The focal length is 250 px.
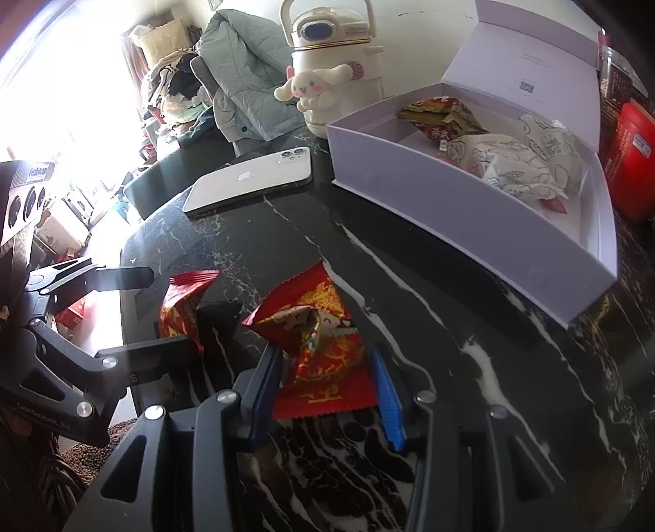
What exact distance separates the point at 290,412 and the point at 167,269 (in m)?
0.182

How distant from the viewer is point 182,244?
0.714 ft

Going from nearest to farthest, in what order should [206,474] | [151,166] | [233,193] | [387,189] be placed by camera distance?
[206,474]
[387,189]
[233,193]
[151,166]

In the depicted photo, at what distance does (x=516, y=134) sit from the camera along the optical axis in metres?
0.204

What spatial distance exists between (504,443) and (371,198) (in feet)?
0.611

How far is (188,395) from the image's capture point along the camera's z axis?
0.137m

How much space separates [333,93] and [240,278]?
189mm

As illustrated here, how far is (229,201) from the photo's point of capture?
0.230 meters

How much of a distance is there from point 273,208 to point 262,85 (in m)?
0.648

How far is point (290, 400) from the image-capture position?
10.6cm

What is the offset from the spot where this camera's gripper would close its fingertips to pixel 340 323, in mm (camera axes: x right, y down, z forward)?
(6, -18, -15)

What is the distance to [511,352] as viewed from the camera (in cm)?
11.5

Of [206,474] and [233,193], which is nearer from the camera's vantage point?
[206,474]

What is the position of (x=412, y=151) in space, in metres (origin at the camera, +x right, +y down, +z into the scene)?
(0.053, -0.080, 0.131)

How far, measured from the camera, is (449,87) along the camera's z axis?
225mm

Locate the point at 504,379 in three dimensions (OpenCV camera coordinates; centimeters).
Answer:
(10.2, 5.5, 10.9)

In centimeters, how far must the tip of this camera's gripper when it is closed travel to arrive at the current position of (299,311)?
3.2

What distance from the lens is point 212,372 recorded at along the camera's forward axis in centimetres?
14.4

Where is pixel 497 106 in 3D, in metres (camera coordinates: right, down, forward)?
(0.213, -0.219, 0.197)

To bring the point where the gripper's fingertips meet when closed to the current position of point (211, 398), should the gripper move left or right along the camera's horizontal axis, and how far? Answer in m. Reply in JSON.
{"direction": "left", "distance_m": 0.040}

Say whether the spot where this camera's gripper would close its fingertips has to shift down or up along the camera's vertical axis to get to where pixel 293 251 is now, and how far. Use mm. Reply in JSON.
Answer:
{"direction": "up", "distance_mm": 59}

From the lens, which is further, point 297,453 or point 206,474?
point 297,453

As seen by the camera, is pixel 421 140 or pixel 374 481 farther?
pixel 421 140

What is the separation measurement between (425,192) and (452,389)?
121mm

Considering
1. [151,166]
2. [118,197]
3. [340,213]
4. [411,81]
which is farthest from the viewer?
[118,197]

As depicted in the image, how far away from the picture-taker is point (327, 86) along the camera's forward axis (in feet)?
0.594

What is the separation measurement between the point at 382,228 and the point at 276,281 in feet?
0.281
